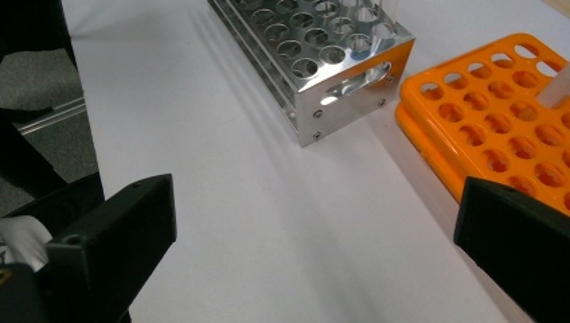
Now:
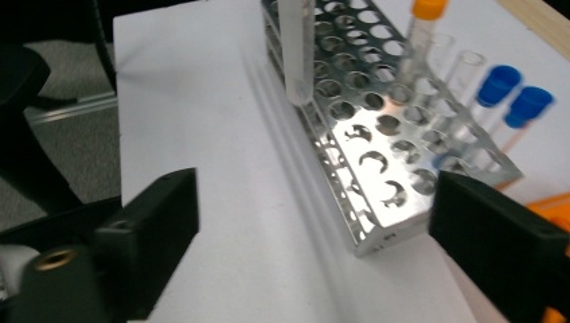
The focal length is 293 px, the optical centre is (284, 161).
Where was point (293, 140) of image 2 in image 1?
[239, 68]
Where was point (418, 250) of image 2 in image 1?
[353, 133]
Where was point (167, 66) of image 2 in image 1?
[118, 28]
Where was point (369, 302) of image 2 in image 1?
[314, 178]
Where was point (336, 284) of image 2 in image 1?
[285, 170]
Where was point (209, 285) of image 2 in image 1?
[177, 191]
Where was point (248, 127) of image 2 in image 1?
[197, 65]
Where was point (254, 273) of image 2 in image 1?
[215, 175]
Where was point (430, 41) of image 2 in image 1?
out of view
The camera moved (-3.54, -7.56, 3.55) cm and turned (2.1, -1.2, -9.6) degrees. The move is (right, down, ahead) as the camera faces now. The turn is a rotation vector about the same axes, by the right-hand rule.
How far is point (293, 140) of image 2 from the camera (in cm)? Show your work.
In image 1: (239, 68)
Lens distortion: small
Without the rotation = (239, 68) rotated by (-2.1, 1.2, 9.6) degrees = (261, 74)
Parallax in y = 74 − 140 = -66 px
Pixels from centre = 74 − 161 = -87 px
Depth = (focal length × move down − pixels from centre × move ahead) / parallax = (293 × (-7.56) − (-87) × 3.55) / (-66) = (-2215.08 − (-308.85)) / (-66) = -1906.23 / (-66) = 28.9 cm
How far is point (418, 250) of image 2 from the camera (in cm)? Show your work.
In image 1: (353, 133)
Lens distortion: small
Without the rotation = (353, 133) rotated by (-2.1, 1.2, 9.6) degrees = (362, 156)
Parallax in y = 156 − 250 = -94 px
Pixels from centre = 156 − 161 = -5 px
Depth = (focal length × move down − pixels from centre × move ahead) / parallax = (293 × (-7.56) − (-5) × 3.55) / (-94) = (-2215.08 − (-17.75)) / (-94) = -2197.33 / (-94) = 23.4 cm
